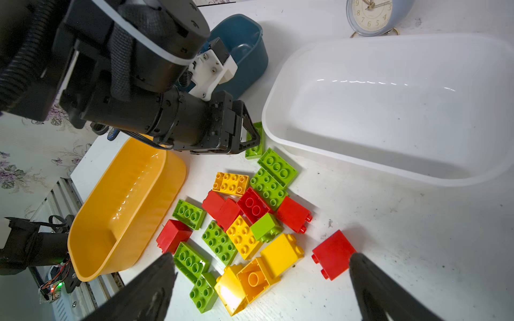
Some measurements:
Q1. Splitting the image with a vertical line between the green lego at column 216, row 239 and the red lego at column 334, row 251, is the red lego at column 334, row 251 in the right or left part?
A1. right

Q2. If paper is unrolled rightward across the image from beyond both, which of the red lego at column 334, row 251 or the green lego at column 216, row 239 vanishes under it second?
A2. the red lego

